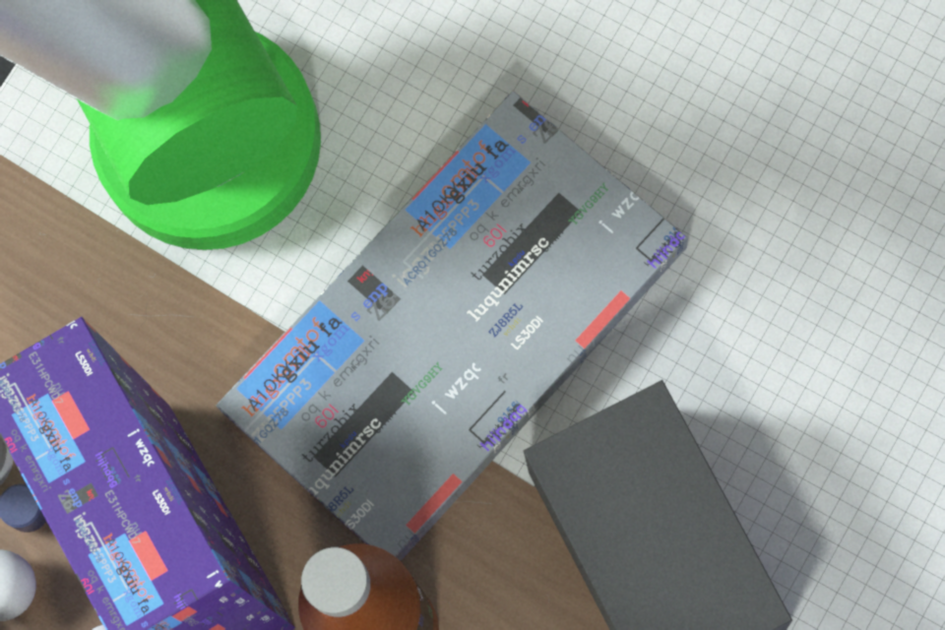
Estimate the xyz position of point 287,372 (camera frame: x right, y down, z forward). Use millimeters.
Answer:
(-105, 33, 1268)

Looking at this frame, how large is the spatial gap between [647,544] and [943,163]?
0.987ft

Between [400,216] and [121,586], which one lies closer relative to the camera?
[121,586]

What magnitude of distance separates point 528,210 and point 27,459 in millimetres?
350

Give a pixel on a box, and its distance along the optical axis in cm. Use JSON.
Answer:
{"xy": [453, 327], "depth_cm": 126.8}

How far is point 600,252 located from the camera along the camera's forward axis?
127.3cm

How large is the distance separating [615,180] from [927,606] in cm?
29.7

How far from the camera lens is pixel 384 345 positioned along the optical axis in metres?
1.268

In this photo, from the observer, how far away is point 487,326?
1.267 metres

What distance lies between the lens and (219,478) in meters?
1.280

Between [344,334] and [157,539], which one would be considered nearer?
[157,539]

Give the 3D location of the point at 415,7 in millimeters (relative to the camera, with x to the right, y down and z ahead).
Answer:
(-34, -185, 1342)

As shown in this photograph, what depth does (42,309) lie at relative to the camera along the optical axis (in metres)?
1.311

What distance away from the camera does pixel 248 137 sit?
1196 millimetres

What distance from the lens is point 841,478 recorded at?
4.125 feet

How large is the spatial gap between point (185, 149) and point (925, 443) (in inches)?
17.52

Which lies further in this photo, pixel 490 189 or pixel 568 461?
pixel 490 189

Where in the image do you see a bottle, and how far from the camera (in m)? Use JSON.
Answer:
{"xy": [361, 593], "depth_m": 1.027}

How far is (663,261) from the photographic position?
4.164 feet
